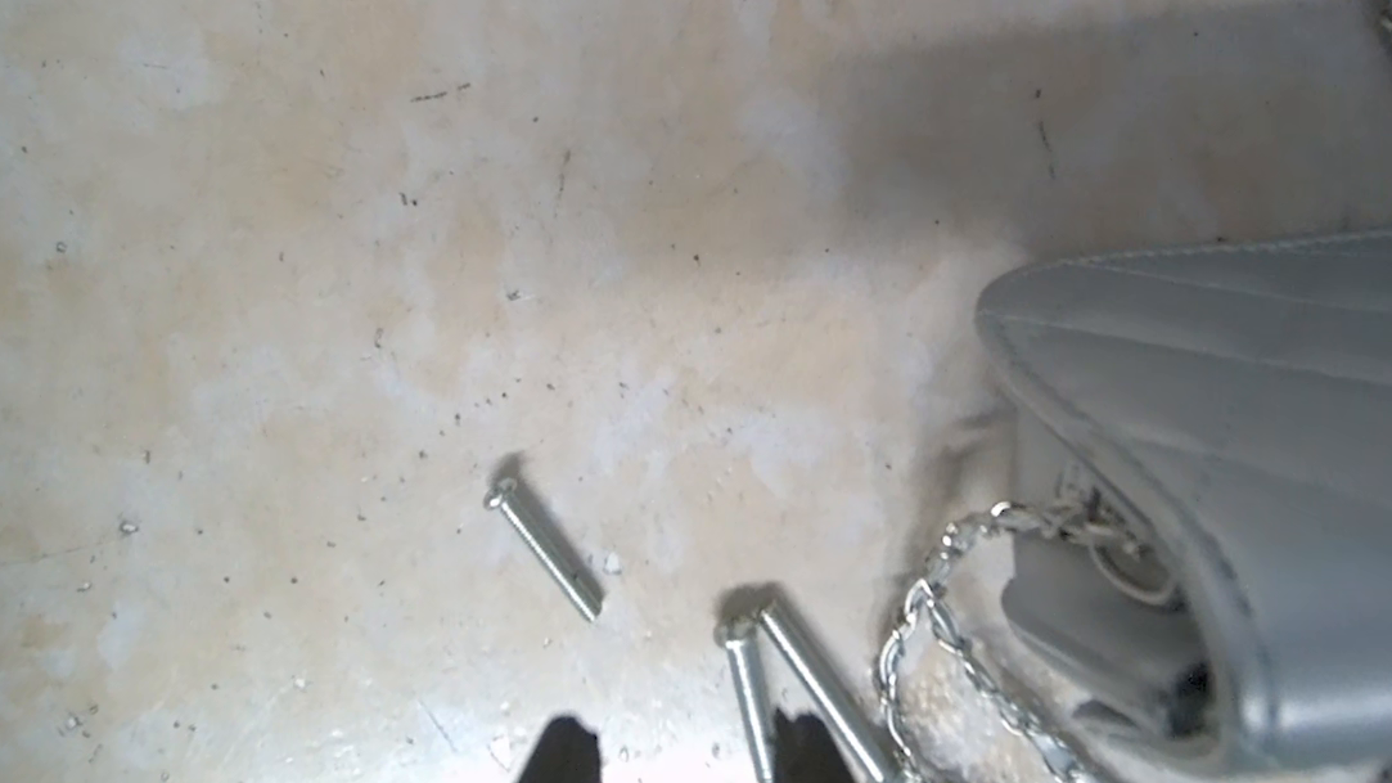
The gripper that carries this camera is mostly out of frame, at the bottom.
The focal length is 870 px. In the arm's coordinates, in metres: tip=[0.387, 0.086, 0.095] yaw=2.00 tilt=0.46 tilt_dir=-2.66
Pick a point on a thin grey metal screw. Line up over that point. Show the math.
Thin grey metal screw: pixel (514, 496)
Going straight down, the gripper lands at: (651, 544)
Error right in the image ~ -0.028 m
Error up in the image ~ 0.008 m
Image right, in the arm's axes = (cos(yaw), sin(yaw)) = (cos(2.00), sin(2.00)) = (-0.416, 0.909)
Image up, in the arm's axes = (-sin(yaw), cos(yaw)) = (-0.909, -0.416)
Move = error right * image right + error up * image up = -0.028 * (-0.416, 0.909) + 0.008 * (-0.909, -0.416) = (0.004, -0.029) m
Target = tip + move = (0.387, 0.086) + (0.004, -0.029) = (0.391, 0.057) m
Distance to move = sqrt(0.004**2 + (-0.029)**2) = 0.029 m
Lined up before the move (within 0.02 m)? 0.029 >= 0.02, so no
